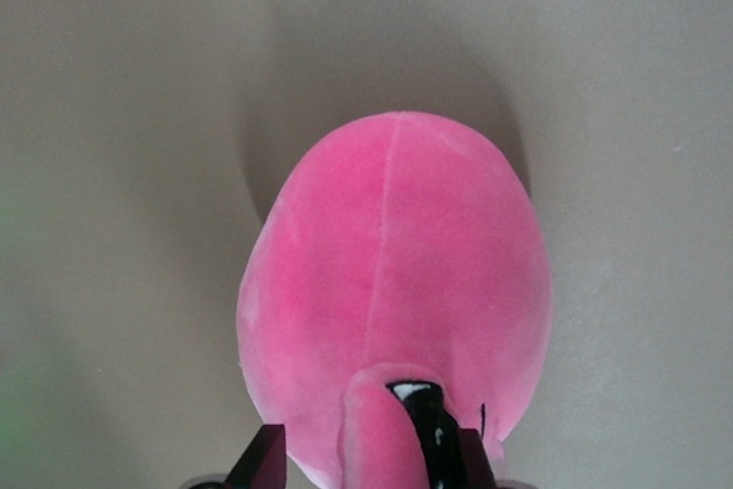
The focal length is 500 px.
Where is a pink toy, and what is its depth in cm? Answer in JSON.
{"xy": [399, 270], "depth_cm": 16.0}
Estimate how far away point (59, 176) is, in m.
0.30
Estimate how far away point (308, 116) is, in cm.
25.2
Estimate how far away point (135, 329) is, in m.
0.35
